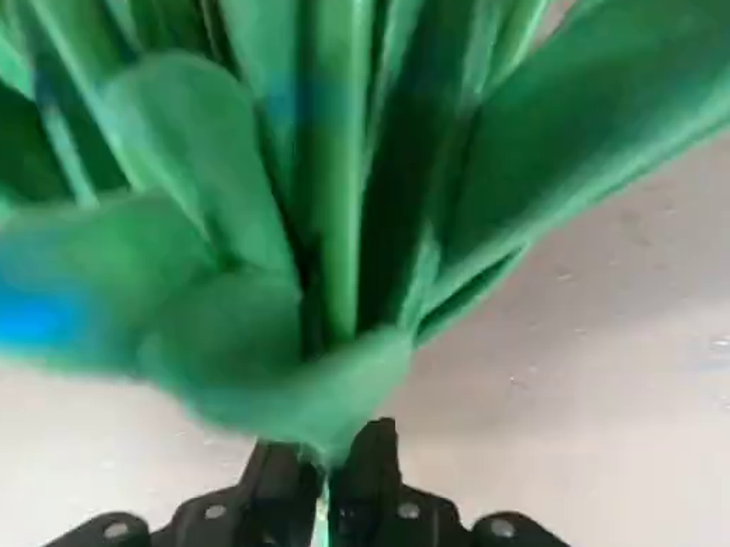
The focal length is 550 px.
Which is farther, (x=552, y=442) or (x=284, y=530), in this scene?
(x=552, y=442)

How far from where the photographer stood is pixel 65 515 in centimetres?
30.4

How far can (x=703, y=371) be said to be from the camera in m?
0.239

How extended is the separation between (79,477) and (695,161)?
318mm

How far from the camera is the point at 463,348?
0.762 feet

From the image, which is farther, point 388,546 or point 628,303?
point 628,303

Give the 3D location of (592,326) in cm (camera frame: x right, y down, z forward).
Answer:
(9.5, 2.2, 22.5)

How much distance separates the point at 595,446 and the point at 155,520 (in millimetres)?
242

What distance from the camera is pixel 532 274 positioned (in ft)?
0.693

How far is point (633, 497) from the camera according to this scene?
0.289 metres

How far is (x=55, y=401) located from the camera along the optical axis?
0.832 feet

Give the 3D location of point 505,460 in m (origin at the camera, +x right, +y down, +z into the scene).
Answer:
(0.071, 0.095, 0.273)

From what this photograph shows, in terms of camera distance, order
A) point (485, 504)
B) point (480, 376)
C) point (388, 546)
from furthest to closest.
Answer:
1. point (485, 504)
2. point (480, 376)
3. point (388, 546)

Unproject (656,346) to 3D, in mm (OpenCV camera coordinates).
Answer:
(125, 31, 231)

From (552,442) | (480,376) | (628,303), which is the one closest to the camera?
(628,303)

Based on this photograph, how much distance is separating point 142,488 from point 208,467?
0.142ft

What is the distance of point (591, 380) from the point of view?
0.242m

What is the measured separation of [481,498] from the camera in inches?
11.46

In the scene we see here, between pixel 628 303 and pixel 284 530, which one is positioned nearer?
pixel 284 530

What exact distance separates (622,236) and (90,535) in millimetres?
189

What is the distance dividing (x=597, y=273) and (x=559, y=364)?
48 millimetres

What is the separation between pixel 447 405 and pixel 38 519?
9.61 inches

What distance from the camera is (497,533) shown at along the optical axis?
0.098 meters
